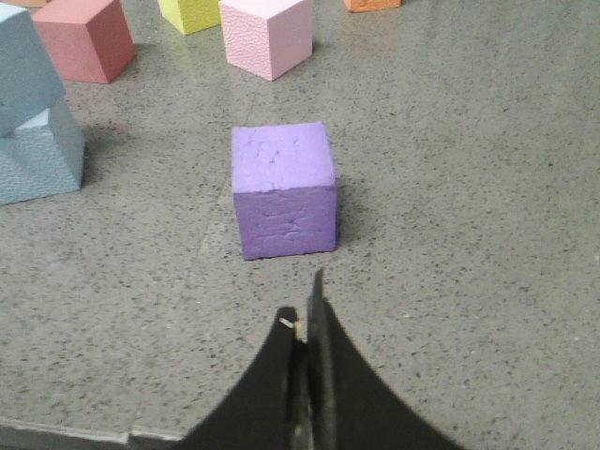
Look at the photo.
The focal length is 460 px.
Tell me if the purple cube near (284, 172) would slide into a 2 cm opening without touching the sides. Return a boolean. False
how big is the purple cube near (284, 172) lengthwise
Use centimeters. 8.0
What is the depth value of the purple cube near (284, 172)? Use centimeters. 26.0
